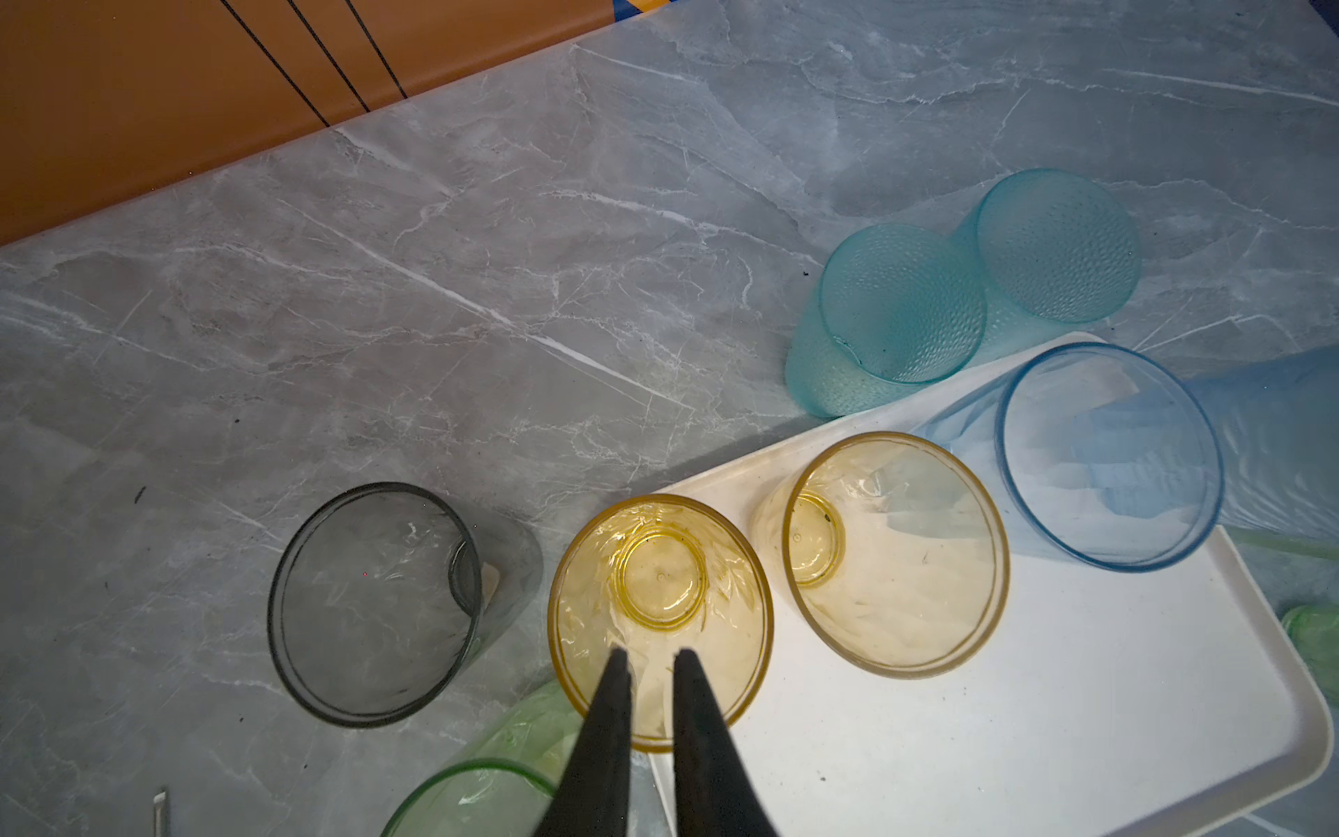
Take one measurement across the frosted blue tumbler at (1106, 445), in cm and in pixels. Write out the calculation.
Real size ≈ 8.9 cm
Opposite edges: (1006, 529), (1181, 384)
Size in pixels = √((1181 - 1006)² + (529 - 384)²) = 227 px
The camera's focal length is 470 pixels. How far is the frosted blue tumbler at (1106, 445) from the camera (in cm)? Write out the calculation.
Depth = focal length × real size / size in pixels = 470 × 8.9 / 227 = 18.4 cm
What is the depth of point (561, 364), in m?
0.346
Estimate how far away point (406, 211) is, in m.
0.377
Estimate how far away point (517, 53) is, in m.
0.424
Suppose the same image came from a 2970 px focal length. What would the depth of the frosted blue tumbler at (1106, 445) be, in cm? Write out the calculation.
Depth = focal length × real size / size in pixels = 2970 × 8.9 / 227 = 116.4 cm
